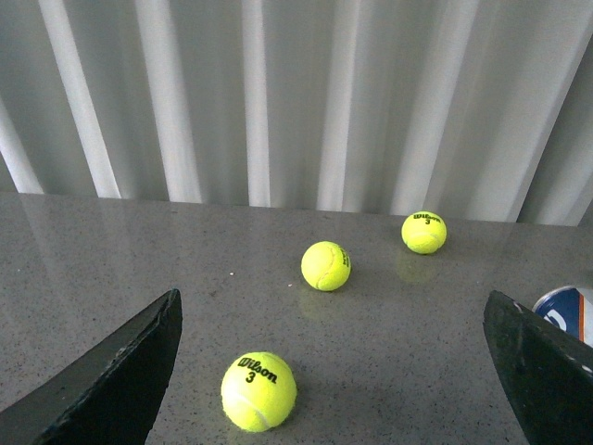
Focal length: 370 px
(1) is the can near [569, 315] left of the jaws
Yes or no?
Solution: no
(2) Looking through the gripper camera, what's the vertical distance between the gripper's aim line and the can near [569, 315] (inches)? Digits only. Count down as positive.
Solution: 6.8
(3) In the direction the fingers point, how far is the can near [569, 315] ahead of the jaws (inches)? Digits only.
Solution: 7.0
